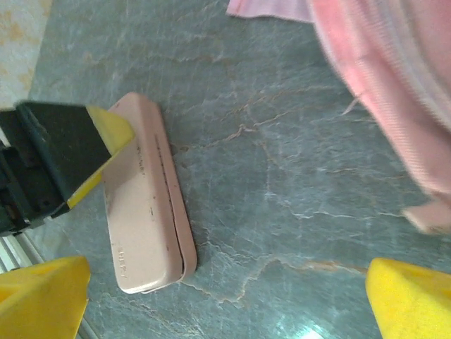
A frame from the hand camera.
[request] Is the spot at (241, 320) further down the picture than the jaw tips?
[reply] Yes
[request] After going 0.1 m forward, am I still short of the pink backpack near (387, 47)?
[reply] No
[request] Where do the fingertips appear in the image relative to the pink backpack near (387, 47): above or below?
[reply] Below
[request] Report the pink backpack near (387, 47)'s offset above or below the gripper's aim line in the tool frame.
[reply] 0.068 m up
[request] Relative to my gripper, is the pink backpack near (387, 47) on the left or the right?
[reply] right
